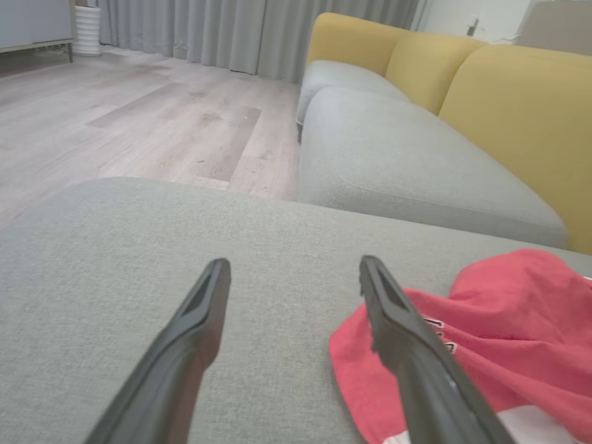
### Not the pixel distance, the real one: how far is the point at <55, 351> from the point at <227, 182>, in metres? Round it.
It comes to 1.12 metres.

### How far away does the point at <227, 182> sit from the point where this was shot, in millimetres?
The point at <227, 182> sits about 1309 millimetres away.

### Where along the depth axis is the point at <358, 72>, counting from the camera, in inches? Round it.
Roughly 89 inches from the viewpoint.

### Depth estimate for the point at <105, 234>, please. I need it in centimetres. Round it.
The point at <105, 234> sits about 33 centimetres away.

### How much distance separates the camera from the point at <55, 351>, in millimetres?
216 millimetres or so.

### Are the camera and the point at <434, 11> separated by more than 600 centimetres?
no

